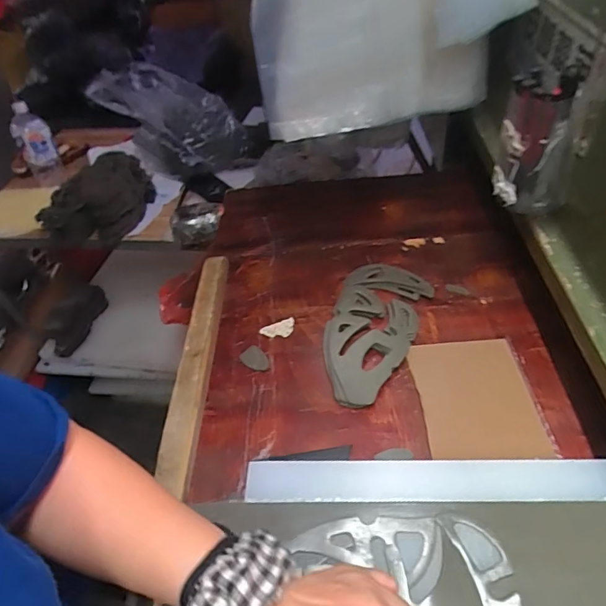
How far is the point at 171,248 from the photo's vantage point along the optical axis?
106.3 cm

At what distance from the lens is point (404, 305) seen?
1.872 ft

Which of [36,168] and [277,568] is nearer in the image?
[277,568]

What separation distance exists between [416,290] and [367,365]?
0.437ft

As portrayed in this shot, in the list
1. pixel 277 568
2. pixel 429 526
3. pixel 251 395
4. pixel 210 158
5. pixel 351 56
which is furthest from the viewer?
pixel 210 158

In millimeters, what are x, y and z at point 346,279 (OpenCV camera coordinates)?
(59, -33, 622)

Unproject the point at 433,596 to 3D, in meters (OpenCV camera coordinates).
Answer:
(0.095, 0.213, 0.328)

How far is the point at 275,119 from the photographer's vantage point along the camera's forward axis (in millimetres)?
557

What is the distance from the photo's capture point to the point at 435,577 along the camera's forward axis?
13.34 inches

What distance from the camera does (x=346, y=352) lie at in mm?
534

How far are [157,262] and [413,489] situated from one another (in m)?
1.304

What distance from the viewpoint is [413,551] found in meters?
0.353

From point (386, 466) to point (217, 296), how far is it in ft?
1.021

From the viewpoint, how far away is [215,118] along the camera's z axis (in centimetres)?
115.2

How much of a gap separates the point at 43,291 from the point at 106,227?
63.9 centimetres

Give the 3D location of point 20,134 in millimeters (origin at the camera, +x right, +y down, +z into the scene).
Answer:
(-676, -402, 1080)

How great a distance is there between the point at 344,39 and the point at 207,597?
50.7 centimetres

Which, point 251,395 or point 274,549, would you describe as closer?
point 274,549

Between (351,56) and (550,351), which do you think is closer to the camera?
(351,56)

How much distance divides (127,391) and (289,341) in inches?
41.38

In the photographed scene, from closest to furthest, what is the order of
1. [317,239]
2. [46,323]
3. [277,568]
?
1. [277,568]
2. [317,239]
3. [46,323]

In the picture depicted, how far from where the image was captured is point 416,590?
33.7cm

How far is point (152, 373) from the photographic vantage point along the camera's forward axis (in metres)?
1.361
